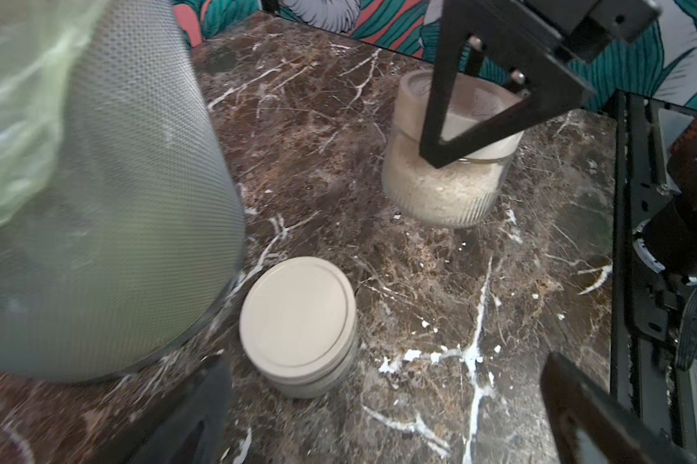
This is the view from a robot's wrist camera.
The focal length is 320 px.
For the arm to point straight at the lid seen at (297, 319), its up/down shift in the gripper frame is 8.6 centimeters down.
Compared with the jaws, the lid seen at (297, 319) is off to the left.
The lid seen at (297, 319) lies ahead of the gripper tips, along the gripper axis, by 9.6 centimeters.
